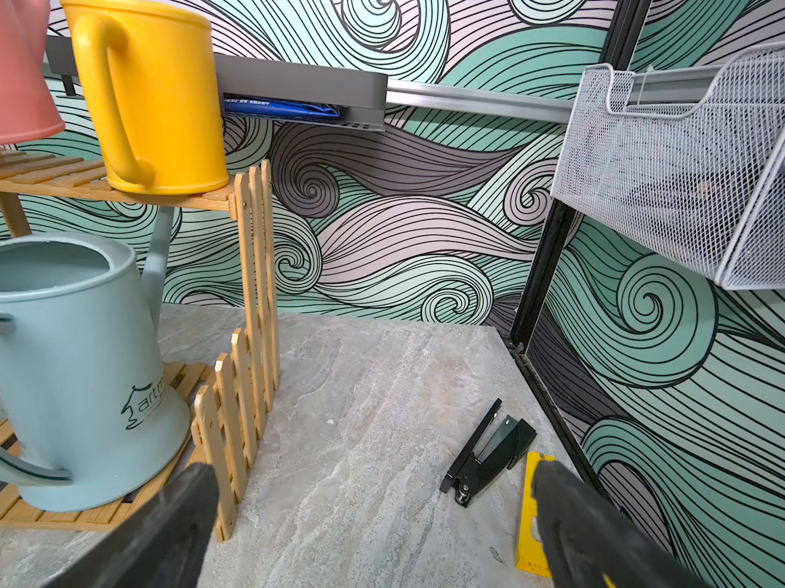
how far left or right do the fingers have to go to be in line with the yellow can @ x=163, y=101
Use metres. Number only. Use signs: + is right.
-0.151
Where does the blue can @ x=66, y=356 sit laterally compared with the fingertips? Use metres. Number only. Positive means right.
-0.230
vertical offset of the yellow can @ x=163, y=101 from the tool axis in the gripper frame? Use metres. Number only. Count down as positive.
-0.095
From this vantage point, how far off is the yellow can @ x=163, y=101? Use metres. Number only.
0.240
Report the distance the blue can @ x=66, y=356 lies ahead of the fingertips along the gripper's heading. Use metres. Number only.
0.138
